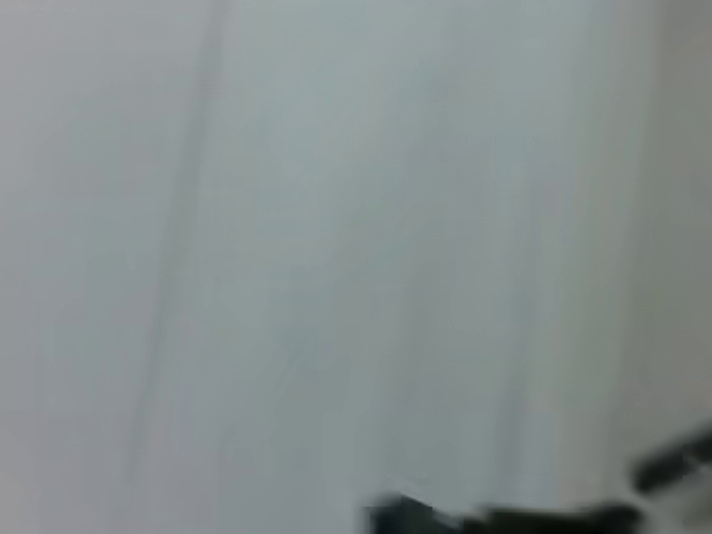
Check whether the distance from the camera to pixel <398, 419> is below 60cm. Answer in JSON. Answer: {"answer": false}
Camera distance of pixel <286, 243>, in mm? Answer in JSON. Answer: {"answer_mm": 857}
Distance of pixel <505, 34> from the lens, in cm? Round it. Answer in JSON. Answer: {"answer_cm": 121}
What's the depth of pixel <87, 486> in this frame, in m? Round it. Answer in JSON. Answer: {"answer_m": 0.68}
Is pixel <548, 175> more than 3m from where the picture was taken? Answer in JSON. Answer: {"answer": false}
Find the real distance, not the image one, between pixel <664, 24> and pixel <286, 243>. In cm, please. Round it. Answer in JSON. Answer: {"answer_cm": 106}
